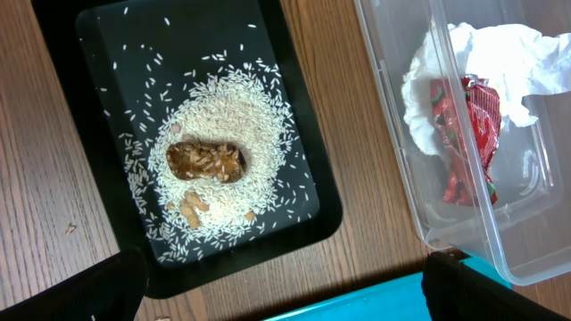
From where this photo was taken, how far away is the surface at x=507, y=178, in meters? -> 0.333 m or so.
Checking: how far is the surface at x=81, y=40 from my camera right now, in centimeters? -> 25.6 cm.
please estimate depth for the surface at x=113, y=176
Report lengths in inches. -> 9.8 in from the camera.
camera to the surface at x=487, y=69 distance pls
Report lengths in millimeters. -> 294 mm.
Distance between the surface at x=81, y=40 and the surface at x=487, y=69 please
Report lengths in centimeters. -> About 39.1 cm, straight-line.
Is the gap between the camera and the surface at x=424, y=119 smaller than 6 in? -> no
